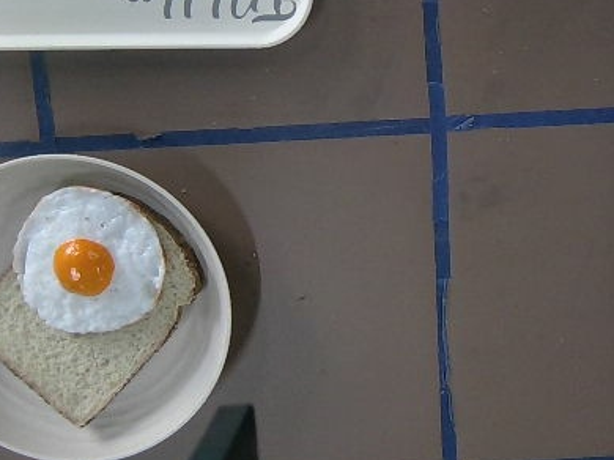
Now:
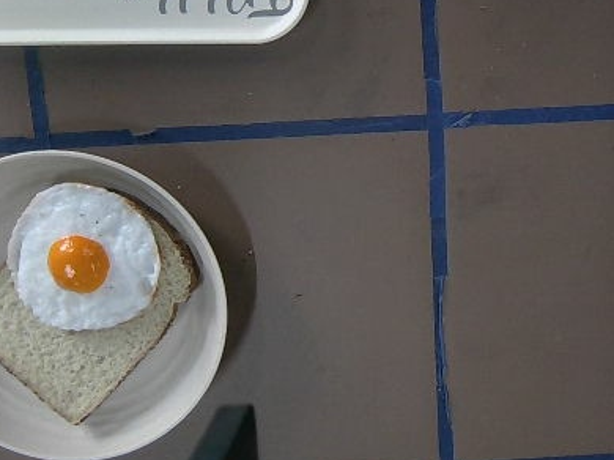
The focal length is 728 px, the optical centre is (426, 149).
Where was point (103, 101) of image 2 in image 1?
[108, 105]
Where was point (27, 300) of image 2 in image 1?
[33, 302]
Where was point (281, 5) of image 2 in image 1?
[284, 10]
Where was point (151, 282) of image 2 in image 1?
[156, 285]
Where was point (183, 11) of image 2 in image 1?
[188, 16]
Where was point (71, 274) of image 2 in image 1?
[77, 277]
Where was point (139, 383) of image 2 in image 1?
[143, 386]
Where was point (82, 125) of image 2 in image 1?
[87, 129]
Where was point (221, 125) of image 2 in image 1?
[225, 128]
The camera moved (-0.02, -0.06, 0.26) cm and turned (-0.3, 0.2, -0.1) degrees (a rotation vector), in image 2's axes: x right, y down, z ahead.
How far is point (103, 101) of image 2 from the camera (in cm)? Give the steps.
In image 1: (108, 105)
Lens distortion: small
Corrected for the turn = (108, 105) rotated by (0.3, -0.2, 0.1) degrees = (105, 101)
Shift in x = 105 - 103 = 2 px, too small to triangulate
Depth by eye ≈ 45.3 cm
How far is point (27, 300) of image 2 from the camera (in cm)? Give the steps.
In image 1: (33, 302)
Lens distortion: small
Corrected for the turn = (33, 302) rotated by (0.3, -0.2, 0.1) degrees = (30, 298)
Shift in x = 30 - 27 = 3 px, too small to triangulate
Depth by eye ≈ 44.4 cm
